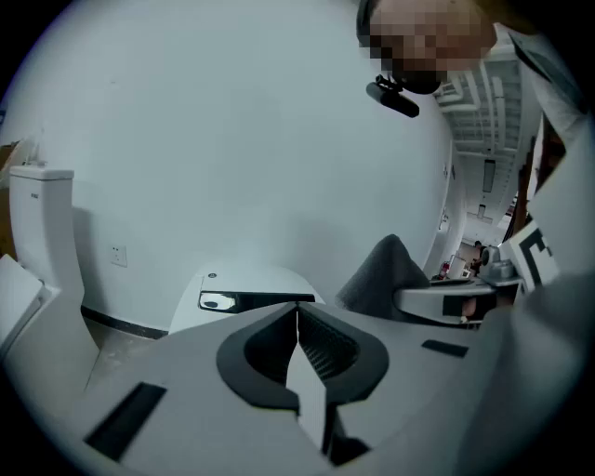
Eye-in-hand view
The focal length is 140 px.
Depth estimate for point <167, 214>, please.

33.2 centimeters

How far off is point <264, 152> from whoever took this picture?

39.1 centimeters

Looking from the camera, how much further away is point <372, 167> than point <218, 141>?

22.4 centimeters

In this picture, how far from the camera is point <235, 296>?

28.5 centimeters

How far does the camera sit from point <256, 203>?

43.0 centimeters

